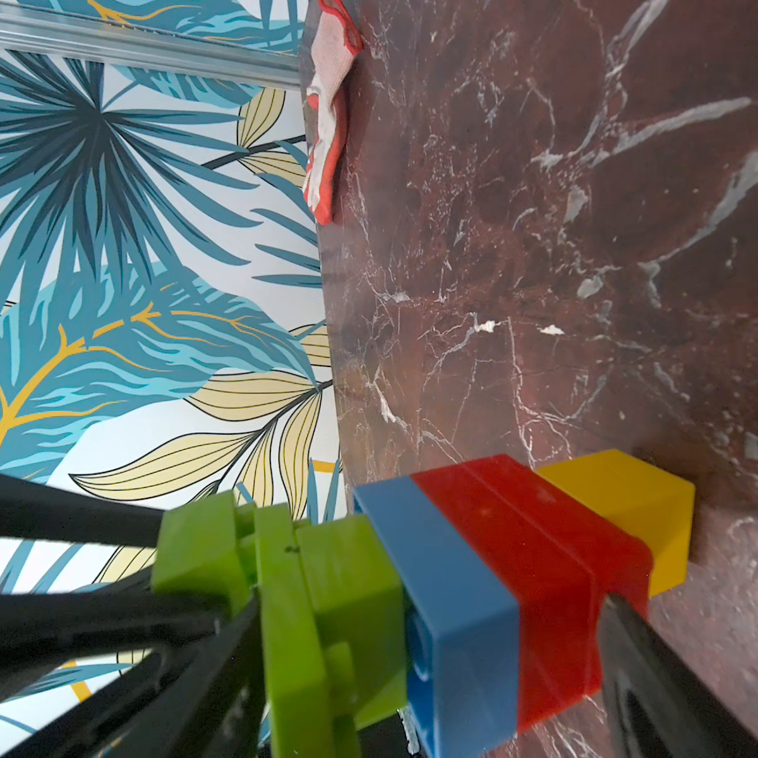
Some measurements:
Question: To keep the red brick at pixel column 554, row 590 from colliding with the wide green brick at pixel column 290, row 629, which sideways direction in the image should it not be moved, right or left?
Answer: left

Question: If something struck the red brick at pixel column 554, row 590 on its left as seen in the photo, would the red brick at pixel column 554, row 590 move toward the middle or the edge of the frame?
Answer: the edge

